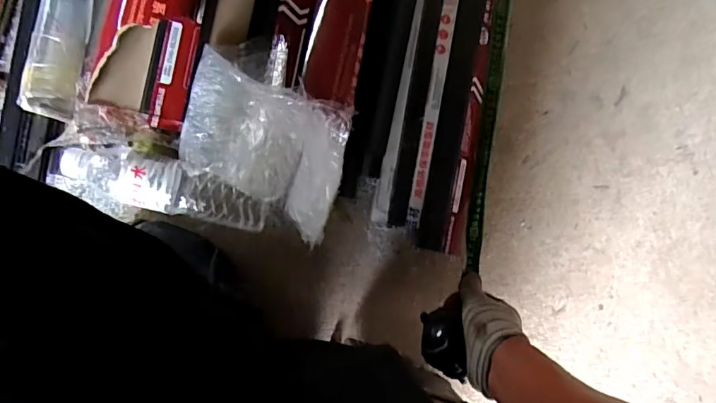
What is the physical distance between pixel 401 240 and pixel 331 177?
0.657ft

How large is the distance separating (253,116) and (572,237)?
0.455 meters

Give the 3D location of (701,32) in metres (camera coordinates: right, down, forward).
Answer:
(0.505, -0.249, 0.725)

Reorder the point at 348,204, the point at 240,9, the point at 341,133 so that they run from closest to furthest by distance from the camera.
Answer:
the point at 341,133
the point at 240,9
the point at 348,204

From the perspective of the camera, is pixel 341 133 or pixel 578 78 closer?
pixel 341 133

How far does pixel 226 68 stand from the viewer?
1.749 ft

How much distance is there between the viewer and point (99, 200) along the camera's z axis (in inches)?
23.09

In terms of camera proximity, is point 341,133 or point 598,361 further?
point 598,361

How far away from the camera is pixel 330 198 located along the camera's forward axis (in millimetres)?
470

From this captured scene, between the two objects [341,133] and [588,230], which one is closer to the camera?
[341,133]

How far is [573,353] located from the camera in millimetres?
672

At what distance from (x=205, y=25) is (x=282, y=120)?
0.492ft

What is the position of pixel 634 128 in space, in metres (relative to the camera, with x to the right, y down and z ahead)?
(0.391, -0.103, 0.697)

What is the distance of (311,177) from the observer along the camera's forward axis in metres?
0.499

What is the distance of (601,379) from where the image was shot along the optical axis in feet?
2.226

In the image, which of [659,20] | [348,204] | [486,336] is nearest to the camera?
[486,336]

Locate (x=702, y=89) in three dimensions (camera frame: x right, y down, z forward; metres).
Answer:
(0.501, -0.163, 0.716)

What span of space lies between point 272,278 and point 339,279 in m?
0.085

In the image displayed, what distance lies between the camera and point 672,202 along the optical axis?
2.299 feet

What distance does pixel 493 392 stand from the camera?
1.575 feet

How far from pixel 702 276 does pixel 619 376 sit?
189mm

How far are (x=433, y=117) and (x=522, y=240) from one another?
8.13 inches

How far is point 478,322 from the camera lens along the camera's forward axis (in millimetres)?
510
